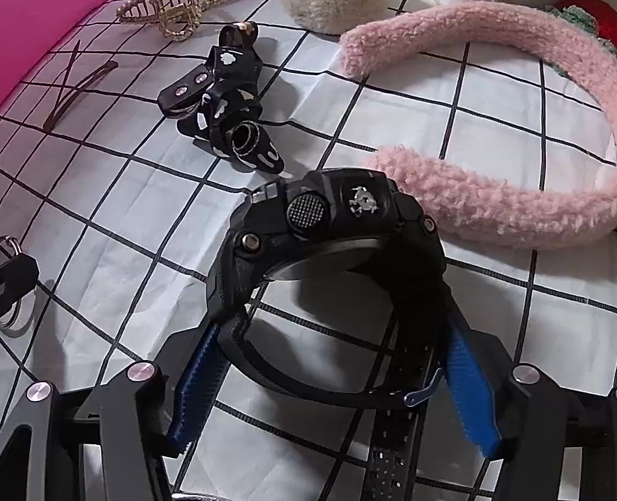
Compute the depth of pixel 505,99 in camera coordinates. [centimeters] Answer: It's about 15.7 centimeters away.
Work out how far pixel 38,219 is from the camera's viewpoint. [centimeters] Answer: Roughly 16.2 centimeters.
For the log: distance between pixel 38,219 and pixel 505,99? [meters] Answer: Somewhere around 0.253 meters.
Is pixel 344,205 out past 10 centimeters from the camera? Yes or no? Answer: no
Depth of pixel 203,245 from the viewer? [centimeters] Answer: About 14.2 centimeters from the camera.
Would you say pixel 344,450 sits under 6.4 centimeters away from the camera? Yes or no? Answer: no
